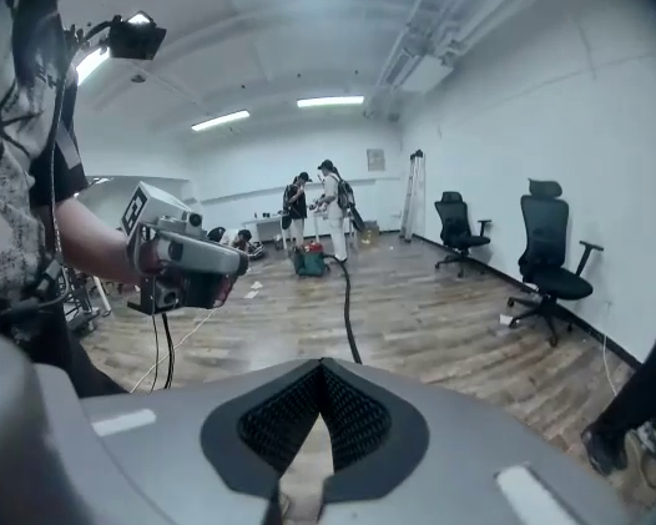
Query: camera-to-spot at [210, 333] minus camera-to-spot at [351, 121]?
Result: About -2.61 m.
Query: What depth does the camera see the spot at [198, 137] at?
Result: About 3.77 m.
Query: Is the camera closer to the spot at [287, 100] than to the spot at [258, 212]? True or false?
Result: True.
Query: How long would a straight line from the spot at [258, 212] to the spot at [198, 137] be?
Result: About 2.59 m.
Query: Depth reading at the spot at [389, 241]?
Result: About 4.19 m.
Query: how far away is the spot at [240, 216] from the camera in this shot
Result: About 4.74 m.
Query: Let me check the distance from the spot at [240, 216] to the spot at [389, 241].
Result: About 3.87 m.
